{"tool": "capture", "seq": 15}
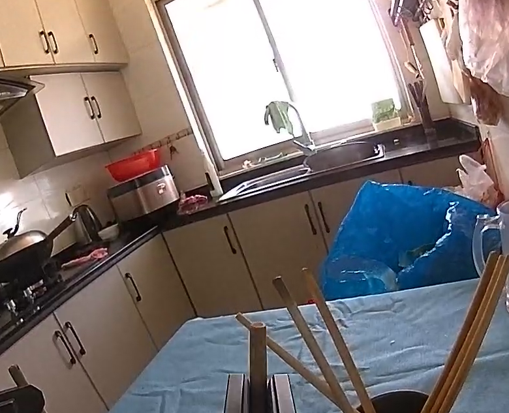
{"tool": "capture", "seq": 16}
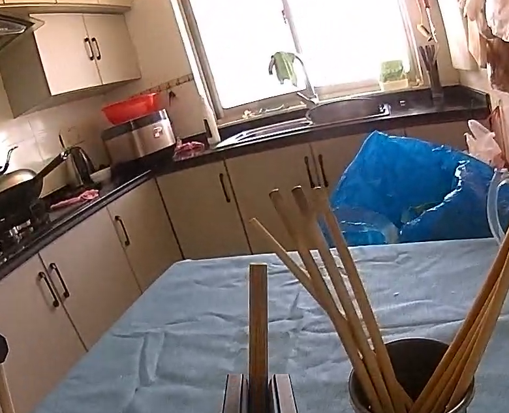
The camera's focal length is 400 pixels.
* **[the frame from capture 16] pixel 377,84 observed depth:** 1.96 m.
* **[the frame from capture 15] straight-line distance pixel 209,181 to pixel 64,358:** 1.16 m.
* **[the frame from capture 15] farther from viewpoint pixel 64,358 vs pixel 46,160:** Pixel 46,160.
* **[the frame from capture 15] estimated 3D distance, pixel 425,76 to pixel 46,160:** 1.80 m.
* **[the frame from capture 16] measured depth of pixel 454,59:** 1.52 m.
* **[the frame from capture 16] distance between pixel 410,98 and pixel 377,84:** 0.20 m.
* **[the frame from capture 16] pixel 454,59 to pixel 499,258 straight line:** 1.66 m.
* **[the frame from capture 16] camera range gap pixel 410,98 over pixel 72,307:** 0.61 m.
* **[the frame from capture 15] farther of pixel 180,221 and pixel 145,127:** Pixel 145,127.
